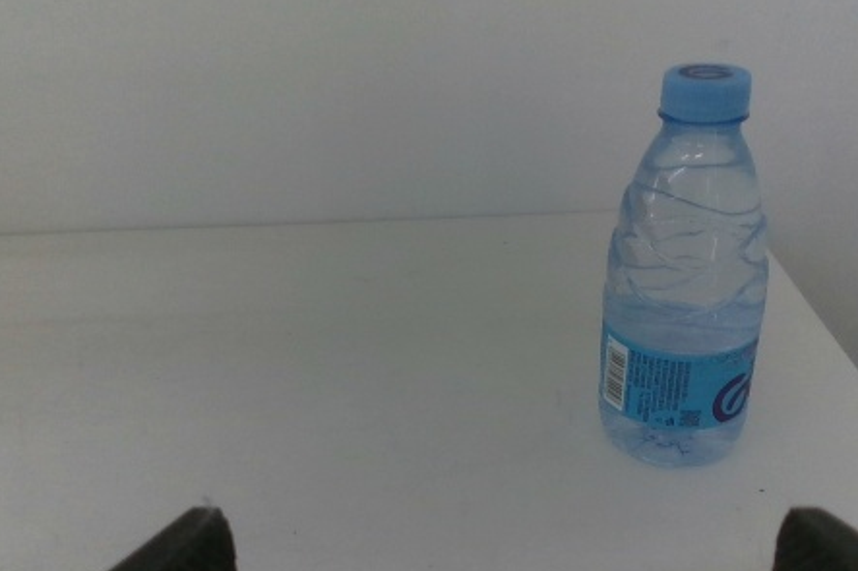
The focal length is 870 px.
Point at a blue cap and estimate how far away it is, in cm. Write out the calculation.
Position in the image: (704, 97)
Edges: (663, 93), (748, 93)
Size in pixels = 748 − 663 = 85 px
Actual size ≈ 2.9 cm
Depth = focal length × actual size / size in pixels = 870 × 2.9 / 85 = 29.7 cm
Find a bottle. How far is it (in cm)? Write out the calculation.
Position in the image: (686, 250)
Edges: (669, 466), (706, 65)
Size in pixels = √((706 − 669)² + (466 − 65)²) = 403 px
Actual size ≈ 17.0 cm
Depth = focal length × actual size / size in pixels = 870 × 17.0 / 403 = 36.7 cm
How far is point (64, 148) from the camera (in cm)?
59.7
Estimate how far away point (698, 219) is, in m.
0.334
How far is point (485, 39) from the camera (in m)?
0.569
